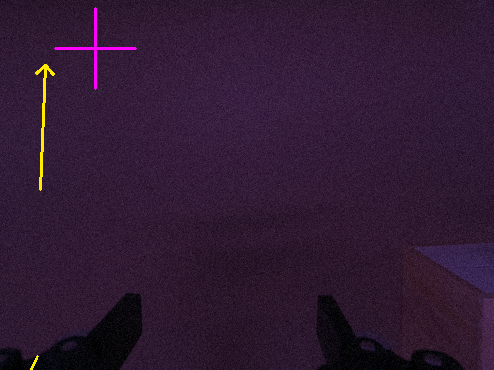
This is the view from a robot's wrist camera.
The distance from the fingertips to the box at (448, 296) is 41.1 centimeters.
